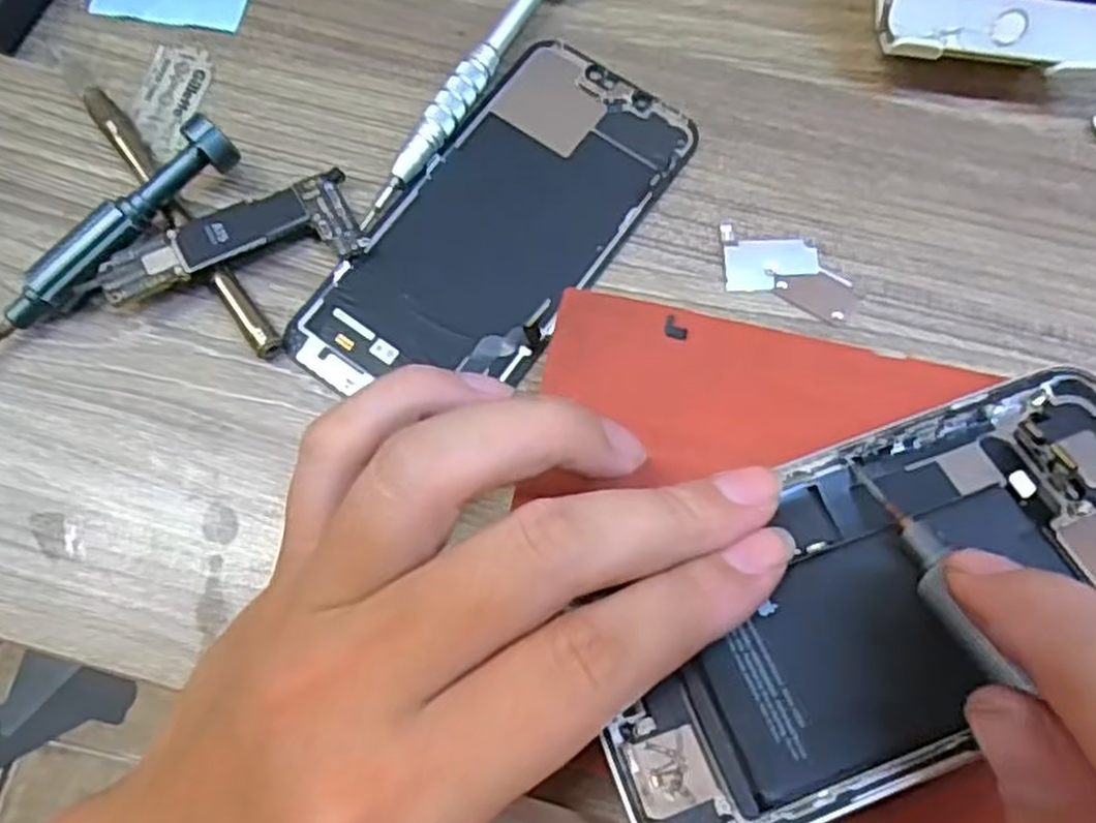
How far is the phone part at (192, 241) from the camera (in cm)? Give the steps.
Edge pixels: (58, 307), (356, 218)
Real span across the view ≈ 9.5 cm
Span in the image = √((356 - 58)² + (307 - 218)²) = 311 px
Focal length ≈ 820 px
Depth = focal length × real span / span in the image = 820 × 9.5 / 311 = 25.0 cm
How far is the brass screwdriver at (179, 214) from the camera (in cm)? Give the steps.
Edge pixels: (86, 86), (273, 355)
Real span across the view ≈ 10.5 cm
Span in the image = √((273 - 86)² + (355 - 86)²) = 328 px
Depth = focal length × real span / span in the image = 820 × 10.5 / 328 = 26.2 cm
